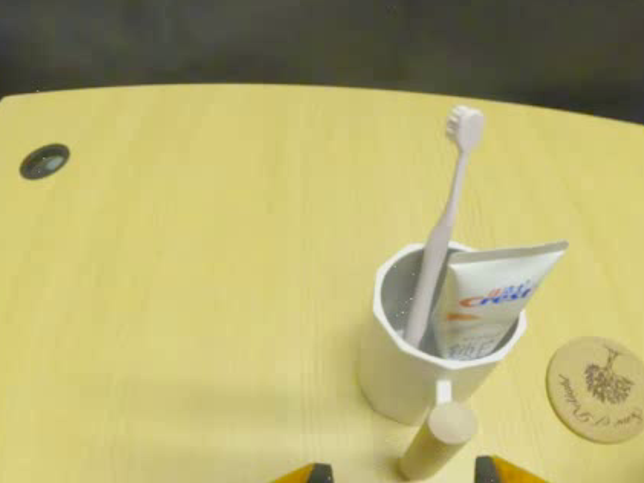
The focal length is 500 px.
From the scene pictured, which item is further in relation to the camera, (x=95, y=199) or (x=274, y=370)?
(x=95, y=199)

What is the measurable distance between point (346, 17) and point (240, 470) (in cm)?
56.3

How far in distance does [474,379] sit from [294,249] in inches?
7.39

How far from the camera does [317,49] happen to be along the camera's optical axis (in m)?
0.589

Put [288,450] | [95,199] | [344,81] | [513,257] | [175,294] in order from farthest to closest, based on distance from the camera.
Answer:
[344,81], [95,199], [175,294], [288,450], [513,257]

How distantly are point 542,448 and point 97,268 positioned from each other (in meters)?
0.340

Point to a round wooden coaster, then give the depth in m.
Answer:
(600, 390), 0.277 m

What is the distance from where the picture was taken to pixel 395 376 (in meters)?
0.232

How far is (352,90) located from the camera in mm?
540

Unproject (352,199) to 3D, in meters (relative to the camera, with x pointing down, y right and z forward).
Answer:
(-0.040, 0.025, 0.405)

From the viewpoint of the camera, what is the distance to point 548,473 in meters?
0.241

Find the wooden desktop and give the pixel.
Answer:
(107, 343)

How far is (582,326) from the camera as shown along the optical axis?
0.319m

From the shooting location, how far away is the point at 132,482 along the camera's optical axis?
0.230 metres

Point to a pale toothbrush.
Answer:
[433,262]

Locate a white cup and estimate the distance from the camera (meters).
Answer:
[398,366], 0.223 meters

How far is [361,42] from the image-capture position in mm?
577

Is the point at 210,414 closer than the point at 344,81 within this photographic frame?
Yes

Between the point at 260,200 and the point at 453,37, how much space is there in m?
0.369

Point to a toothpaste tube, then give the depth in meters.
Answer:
[497, 297], 0.170 meters

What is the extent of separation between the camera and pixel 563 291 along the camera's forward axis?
342 millimetres

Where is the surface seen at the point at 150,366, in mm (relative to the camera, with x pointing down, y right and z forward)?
(87, -111, 285)
